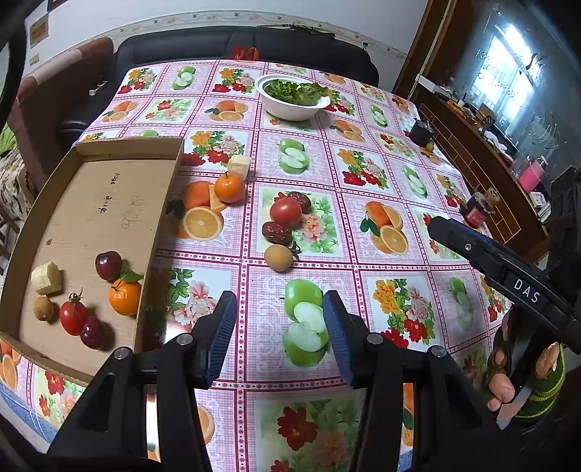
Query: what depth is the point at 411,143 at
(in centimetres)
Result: 47 centimetres
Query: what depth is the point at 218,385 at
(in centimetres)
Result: 16 centimetres
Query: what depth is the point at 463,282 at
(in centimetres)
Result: 26 centimetres
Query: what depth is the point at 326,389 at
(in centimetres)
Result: 17 centimetres
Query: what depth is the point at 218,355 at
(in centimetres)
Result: 8 centimetres
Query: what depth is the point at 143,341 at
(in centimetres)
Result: 16 centimetres
